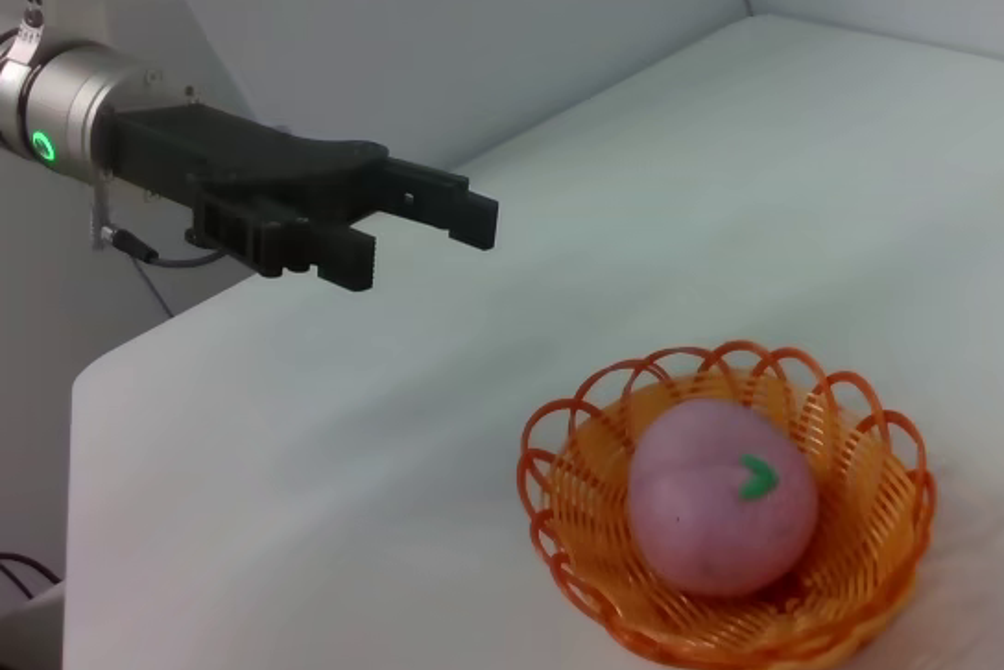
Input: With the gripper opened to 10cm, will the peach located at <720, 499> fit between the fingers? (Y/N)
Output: Y
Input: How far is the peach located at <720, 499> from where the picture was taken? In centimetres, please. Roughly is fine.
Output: 37cm
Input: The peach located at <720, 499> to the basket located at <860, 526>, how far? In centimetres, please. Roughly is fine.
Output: 5cm
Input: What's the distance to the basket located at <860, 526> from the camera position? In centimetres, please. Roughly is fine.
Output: 39cm
